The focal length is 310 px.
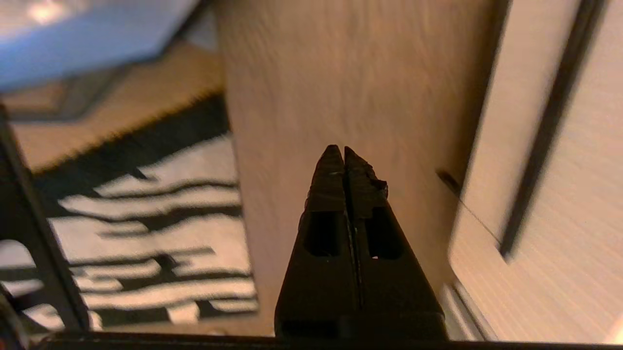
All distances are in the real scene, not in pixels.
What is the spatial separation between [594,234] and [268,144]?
0.511m

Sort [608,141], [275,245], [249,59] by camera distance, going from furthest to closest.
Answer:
[275,245] > [249,59] > [608,141]

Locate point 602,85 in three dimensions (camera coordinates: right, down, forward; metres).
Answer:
(0.282, -0.089, 0.303)

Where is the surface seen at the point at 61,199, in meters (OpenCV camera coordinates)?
(-0.487, 0.044, 0.599)

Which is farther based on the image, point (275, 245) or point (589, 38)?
point (275, 245)

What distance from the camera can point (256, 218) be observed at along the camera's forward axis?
0.708m

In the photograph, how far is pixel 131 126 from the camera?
0.564 metres

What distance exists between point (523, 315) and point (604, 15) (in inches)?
14.42

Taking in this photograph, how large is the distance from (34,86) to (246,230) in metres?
0.457

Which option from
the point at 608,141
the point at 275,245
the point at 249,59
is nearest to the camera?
the point at 608,141

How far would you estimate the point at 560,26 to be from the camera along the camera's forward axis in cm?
34.2

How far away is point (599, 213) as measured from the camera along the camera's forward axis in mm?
313

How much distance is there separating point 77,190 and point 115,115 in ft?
0.579

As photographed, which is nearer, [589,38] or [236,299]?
[589,38]

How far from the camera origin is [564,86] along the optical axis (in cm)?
34.2

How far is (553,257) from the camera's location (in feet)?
1.214

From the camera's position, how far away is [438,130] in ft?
2.290

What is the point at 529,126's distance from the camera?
39.5cm

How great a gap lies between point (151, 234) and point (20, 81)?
1.143ft

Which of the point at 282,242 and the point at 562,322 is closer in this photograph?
the point at 562,322

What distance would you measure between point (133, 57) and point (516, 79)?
1.908 ft

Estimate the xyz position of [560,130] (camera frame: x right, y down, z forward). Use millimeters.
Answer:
(279, -53, 349)

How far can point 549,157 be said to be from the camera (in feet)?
1.202
